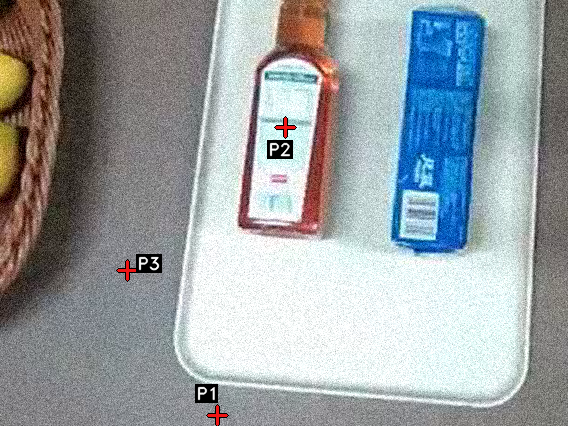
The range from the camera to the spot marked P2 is fifty-two centimetres.
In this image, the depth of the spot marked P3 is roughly fifty-nine centimetres.
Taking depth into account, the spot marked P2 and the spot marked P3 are seventeen centimetres apart.
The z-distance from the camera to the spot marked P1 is fifty-six centimetres.
